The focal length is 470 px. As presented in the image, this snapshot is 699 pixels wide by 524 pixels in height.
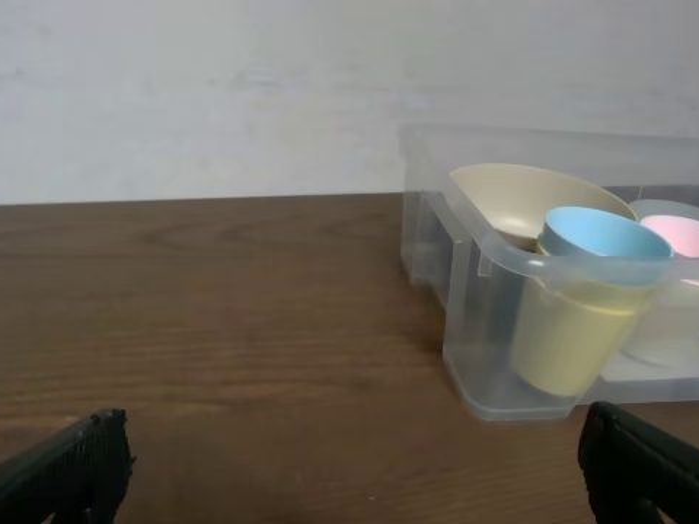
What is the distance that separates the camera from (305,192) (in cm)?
62.5

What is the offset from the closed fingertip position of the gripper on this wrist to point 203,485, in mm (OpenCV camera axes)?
(-80, 91, 165)

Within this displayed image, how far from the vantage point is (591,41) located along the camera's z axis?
61.0 cm

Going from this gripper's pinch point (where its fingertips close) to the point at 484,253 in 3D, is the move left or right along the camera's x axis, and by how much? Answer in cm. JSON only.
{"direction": "right", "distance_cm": 7.6}

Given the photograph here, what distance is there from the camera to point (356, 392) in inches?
13.10

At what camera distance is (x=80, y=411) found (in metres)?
0.29

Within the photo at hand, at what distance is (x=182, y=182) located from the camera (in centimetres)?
57.8

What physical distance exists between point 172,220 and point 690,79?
740 millimetres

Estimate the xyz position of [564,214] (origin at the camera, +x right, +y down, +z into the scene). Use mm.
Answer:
(143, -32, 316)

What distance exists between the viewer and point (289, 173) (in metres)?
0.61

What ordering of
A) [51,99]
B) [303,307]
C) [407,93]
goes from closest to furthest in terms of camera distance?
[303,307] → [51,99] → [407,93]

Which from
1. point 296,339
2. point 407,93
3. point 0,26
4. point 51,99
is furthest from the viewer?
point 407,93

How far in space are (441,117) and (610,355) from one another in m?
0.40

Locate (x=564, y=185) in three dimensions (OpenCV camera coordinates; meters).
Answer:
(0.209, -0.075, 0.461)

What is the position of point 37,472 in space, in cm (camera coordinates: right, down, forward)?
(-4.6, 3.1, 6.9)

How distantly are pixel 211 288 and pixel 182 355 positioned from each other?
0.09 m

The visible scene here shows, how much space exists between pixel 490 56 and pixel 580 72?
0.14m

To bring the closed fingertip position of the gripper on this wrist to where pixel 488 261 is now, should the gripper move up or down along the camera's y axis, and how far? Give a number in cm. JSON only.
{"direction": "up", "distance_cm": 3.4}

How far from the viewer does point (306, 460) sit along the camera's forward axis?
0.28 m

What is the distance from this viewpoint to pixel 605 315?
0.28 m

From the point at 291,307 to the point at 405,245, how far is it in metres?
0.14

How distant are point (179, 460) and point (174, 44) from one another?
1.391ft

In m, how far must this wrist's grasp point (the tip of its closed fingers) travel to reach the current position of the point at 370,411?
0.23

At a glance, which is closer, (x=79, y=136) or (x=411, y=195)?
(x=411, y=195)

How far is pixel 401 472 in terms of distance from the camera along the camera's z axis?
282mm

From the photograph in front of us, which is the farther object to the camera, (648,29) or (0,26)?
(648,29)
